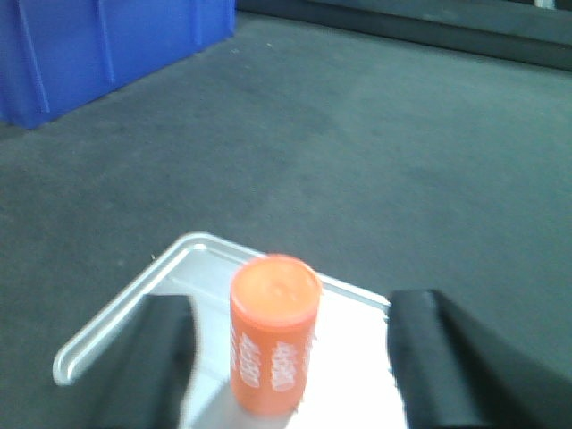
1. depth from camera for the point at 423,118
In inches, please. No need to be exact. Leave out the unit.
21
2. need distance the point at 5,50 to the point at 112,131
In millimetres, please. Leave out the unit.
119
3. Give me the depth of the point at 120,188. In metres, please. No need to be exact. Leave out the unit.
0.40
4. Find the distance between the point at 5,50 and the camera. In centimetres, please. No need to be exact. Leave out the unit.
42
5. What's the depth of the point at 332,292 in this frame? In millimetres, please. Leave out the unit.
309
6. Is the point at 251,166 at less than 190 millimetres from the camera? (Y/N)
N
